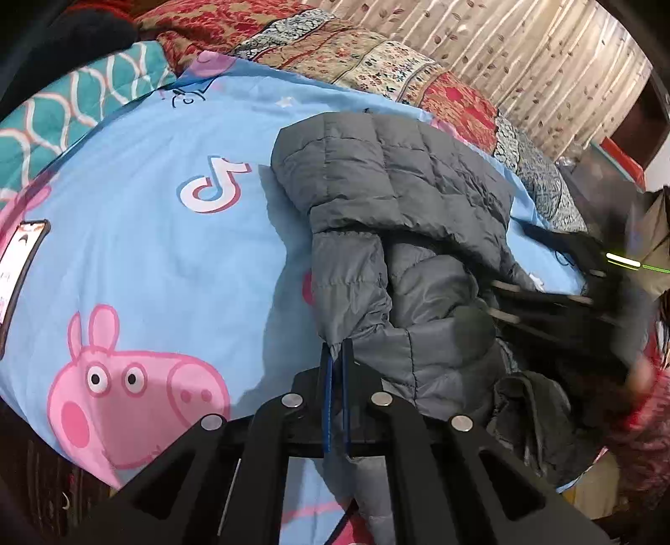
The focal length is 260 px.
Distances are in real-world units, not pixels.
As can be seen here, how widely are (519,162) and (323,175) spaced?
67.3 cm

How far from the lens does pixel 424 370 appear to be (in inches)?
5.49

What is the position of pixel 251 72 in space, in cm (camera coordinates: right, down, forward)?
(-18.4, -46.2, 39.3)

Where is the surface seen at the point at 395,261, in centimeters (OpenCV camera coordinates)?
(4.0, -1.6, 16.9)

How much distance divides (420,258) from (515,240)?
49.2cm

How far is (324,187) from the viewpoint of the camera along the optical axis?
0.562 feet

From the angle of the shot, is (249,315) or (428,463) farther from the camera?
(249,315)

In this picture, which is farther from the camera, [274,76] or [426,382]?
[274,76]

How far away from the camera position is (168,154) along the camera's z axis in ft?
0.835

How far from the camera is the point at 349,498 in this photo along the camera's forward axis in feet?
0.436

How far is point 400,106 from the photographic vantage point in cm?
45.0

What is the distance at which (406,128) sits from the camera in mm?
198

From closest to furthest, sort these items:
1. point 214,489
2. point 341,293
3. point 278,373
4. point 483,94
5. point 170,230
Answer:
1. point 214,489
2. point 341,293
3. point 278,373
4. point 170,230
5. point 483,94

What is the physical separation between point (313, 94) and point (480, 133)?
43.7 centimetres

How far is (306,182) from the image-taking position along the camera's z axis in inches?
7.04

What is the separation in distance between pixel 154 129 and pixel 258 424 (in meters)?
0.439

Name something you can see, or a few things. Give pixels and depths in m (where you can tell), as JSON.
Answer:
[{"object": "phone", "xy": [17, 268]}, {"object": "beige curtain", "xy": [523, 50]}, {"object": "teal patterned blanket", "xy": [75, 100]}, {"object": "patchwork quilt", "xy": [377, 63]}, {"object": "light blue cartoon bedsheet", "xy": [138, 251], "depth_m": 0.180}, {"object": "grey quilted puffer jacket", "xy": [393, 201], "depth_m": 0.167}]

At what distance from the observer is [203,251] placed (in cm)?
20.4
